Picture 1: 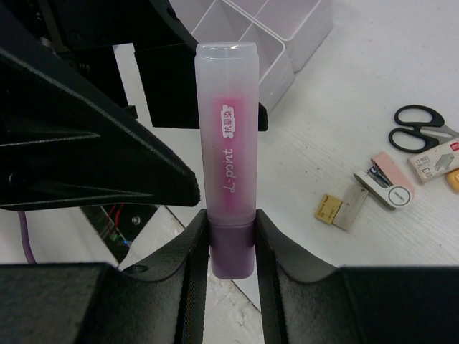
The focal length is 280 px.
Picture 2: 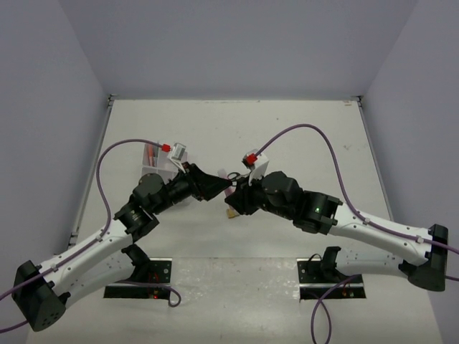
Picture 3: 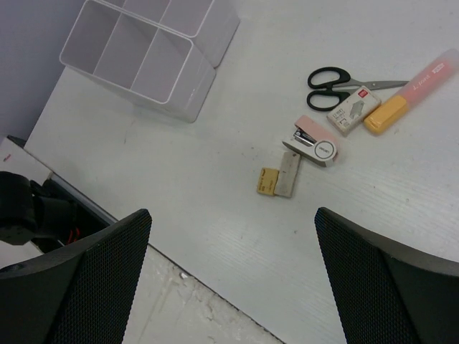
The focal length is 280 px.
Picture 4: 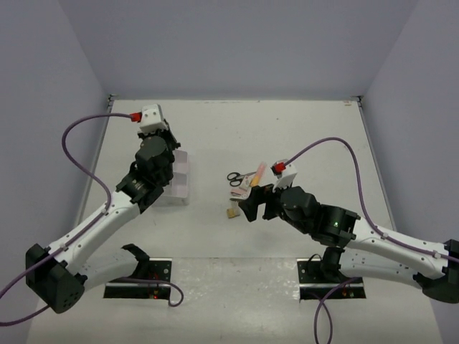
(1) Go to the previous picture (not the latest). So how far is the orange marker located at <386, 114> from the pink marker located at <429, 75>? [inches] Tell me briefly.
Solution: About 2.4 inches.
